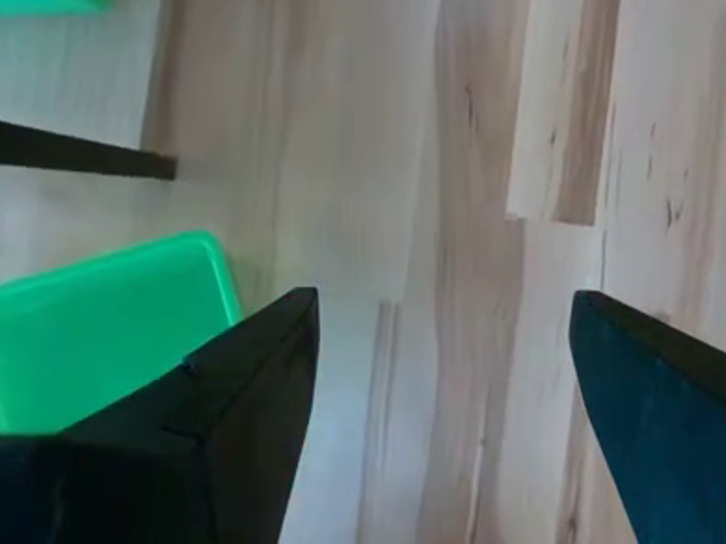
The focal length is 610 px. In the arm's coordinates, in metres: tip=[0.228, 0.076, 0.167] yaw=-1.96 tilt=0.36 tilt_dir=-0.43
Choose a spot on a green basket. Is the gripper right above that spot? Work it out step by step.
Green basket: at (23, 354)
Spot straight below the gripper: (419, 256)
Offset right in the image ≈ -0.189 m
Offset up in the image ≈ -0.047 m
Image right, in the arm's axes = (cos(yaw), sin(yaw)) = (cos(-1.96), sin(-1.96)) = (-0.379, -0.925)
Image up, in the arm's axes = (-sin(yaw), cos(yaw)) = (0.925, -0.379)
Move = offset right × image right + offset up × image up = -0.189 × (-0.379, -0.925) + (-0.047) × (0.925, -0.379) = (0.028, 0.193) m
New position = tip + move = (0.228, 0.076) + (0.028, 0.193) = (0.256, 0.269) m
Distance to move = √(0.028² + 0.193²) = 0.195 m
Lined up (within 0.02 m)? 0.195 ≥ 0.02, so no
